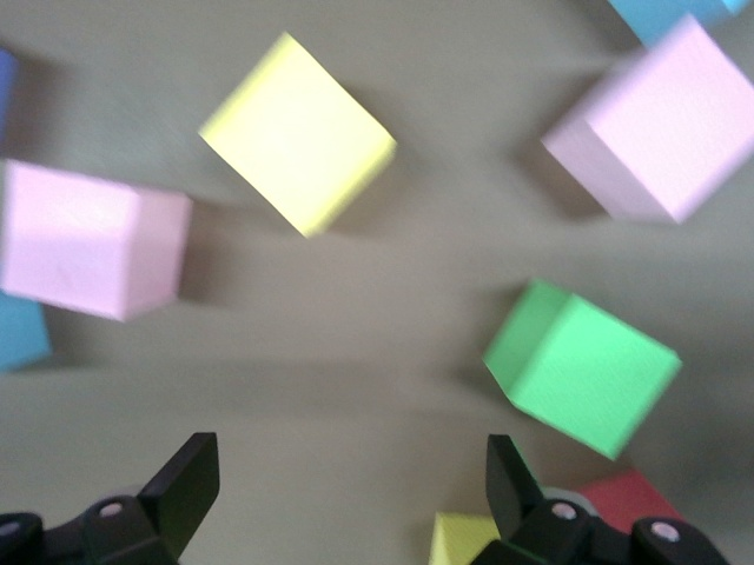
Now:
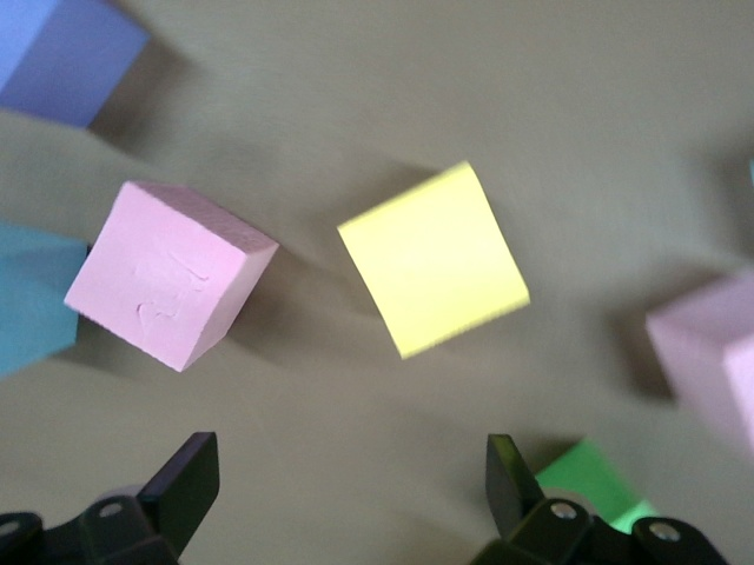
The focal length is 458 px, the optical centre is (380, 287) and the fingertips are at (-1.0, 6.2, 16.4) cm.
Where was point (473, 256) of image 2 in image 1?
[327, 118]
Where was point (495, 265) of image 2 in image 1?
[349, 119]
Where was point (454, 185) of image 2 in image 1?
[287, 60]
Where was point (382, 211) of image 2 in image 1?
[232, 105]
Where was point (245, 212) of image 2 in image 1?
[148, 177]
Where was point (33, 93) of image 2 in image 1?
out of view
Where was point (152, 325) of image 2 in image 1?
[76, 279]
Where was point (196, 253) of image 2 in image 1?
[93, 207]
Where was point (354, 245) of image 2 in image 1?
[222, 147]
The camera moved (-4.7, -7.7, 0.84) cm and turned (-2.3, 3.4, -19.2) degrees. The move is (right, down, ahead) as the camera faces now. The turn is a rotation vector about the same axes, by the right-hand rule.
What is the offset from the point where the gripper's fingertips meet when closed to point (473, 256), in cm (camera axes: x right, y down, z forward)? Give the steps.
Match in image 1: (327, 118)
Lens distortion: small
Corrected for the turn = (327, 118) rotated by (2.3, -3.4, 19.2) degrees = (362, 83)
Shift in y = 83 - 256 = -173 px
Pixels from centre = 83 - 287 = -204 px
Depth = (focal length * move down - pixels from centre * move ahead) / shift = (458 * (-7.7) - (-204) * 0.84) / (-173) = (-3526.6 - (-171.36)) / (-173) = -3355.24 / (-173) = 19.4 cm
Right of the camera = (x - centre x) * depth / focal length = (473 - 380) * 19.4 / 458 = 3.9 cm
Down from the camera = (y - centre y) * depth / focal length = (256 - 287) * 19.4 / 458 = -1.3 cm
From the fingertips = (right, down, depth) - fingertips = (3.9, -1.3, 19.4) - (-1.0, 6.2, 16.4) = (4.9, -7.5, 3.0) cm
Between the fingers? no
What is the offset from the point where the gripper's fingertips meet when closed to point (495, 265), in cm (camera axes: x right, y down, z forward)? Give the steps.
Match in image 1: (349, 119)
Lens distortion: small
Corrected for the turn = (349, 119) rotated by (2.3, -3.4, 19.2) degrees = (383, 92)
Shift in y = 92 - 265 = -173 px
Pixels from centre = 92 - 287 = -195 px
Depth = (focal length * move down - pixels from centre * move ahead) / shift = (458 * (-7.7) - (-195) * 0.84) / (-173) = (-3526.6 - (-163.8)) / (-173) = -3362.8 / (-173) = 19.4 cm
Right of the camera = (x - centre x) * depth / focal length = (495 - 380) * 19.4 / 458 = 4.9 cm
Down from the camera = (y - centre y) * depth / focal length = (265 - 287) * 19.4 / 458 = -0.9 cm
From the fingertips = (right, down, depth) - fingertips = (4.9, -0.9, 19.4) - (-1.0, 6.2, 16.4) = (5.9, -7.1, 3.0) cm
Between the fingers? no
